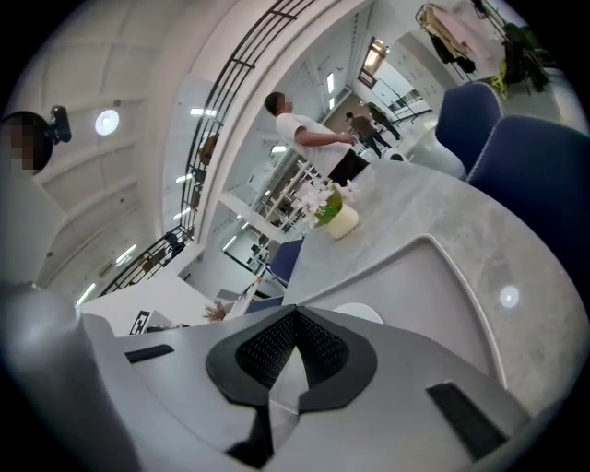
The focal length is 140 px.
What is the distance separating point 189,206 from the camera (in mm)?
3724

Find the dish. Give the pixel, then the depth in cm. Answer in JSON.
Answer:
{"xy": [360, 313], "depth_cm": 22.4}

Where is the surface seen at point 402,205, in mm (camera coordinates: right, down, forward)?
(285, -95, 320)

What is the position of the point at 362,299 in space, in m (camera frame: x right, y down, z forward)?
(0.127, 0.114, 0.244)

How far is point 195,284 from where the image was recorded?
4174 mm

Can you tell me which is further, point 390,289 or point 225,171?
point 225,171

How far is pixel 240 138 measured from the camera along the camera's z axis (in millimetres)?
2153

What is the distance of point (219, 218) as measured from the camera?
159.74 inches

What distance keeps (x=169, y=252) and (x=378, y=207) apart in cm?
553.6

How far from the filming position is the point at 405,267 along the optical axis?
204 mm

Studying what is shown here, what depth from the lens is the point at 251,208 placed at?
3208 mm

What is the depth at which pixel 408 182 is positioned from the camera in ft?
1.123

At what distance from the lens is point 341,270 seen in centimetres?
38.5

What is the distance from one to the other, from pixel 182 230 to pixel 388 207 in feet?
19.233

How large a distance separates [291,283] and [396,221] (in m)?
0.488

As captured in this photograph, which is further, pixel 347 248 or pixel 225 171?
pixel 225 171

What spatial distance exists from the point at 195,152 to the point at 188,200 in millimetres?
1626

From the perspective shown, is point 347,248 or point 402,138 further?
point 402,138
